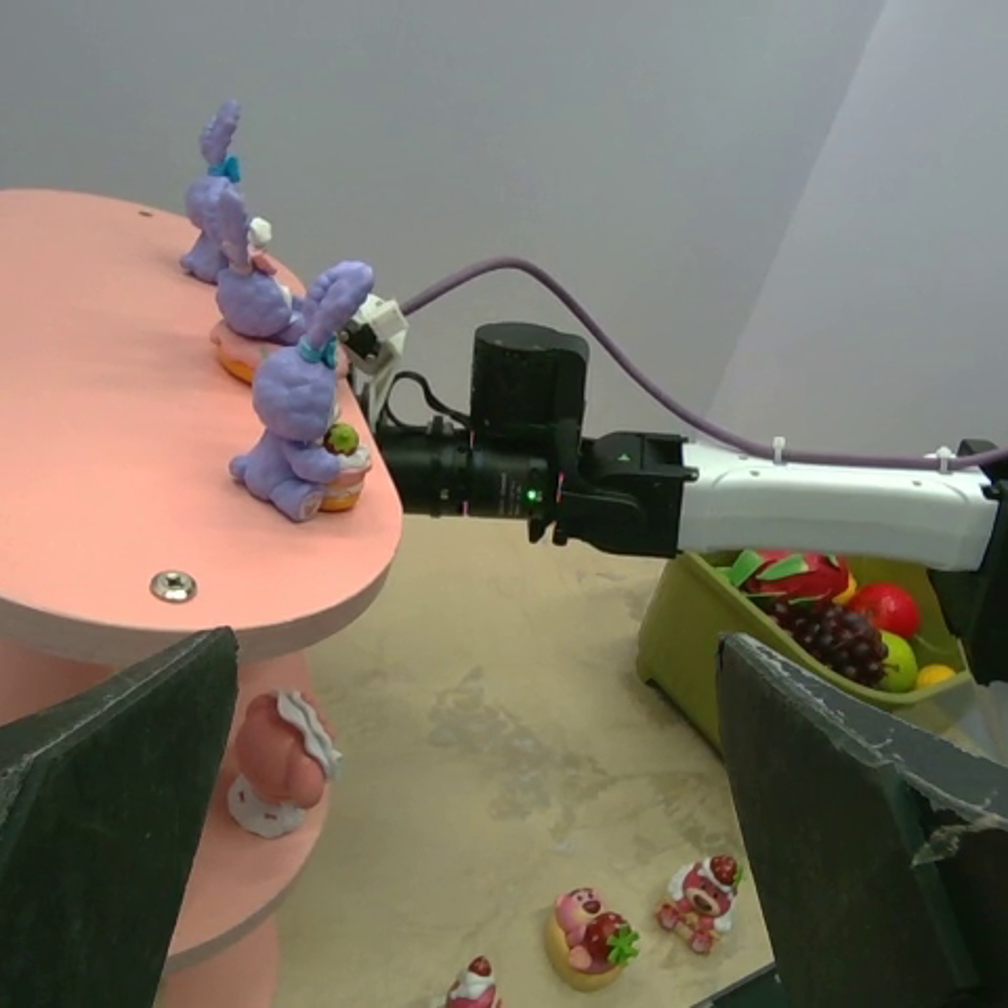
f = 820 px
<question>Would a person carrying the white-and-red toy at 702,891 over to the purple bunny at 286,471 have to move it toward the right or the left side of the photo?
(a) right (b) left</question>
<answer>(b)</answer>
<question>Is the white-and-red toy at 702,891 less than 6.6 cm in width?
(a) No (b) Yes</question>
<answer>(b)</answer>
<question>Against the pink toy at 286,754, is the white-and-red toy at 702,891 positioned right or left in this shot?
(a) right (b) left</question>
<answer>(a)</answer>
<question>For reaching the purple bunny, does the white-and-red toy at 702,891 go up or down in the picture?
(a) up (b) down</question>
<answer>(a)</answer>
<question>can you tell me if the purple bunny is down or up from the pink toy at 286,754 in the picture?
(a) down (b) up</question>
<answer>(b)</answer>
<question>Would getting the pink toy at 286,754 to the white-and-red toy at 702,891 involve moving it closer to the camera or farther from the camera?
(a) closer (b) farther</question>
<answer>(b)</answer>
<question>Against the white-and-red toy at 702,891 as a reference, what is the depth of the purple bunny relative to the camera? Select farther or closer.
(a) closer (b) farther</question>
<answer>(a)</answer>
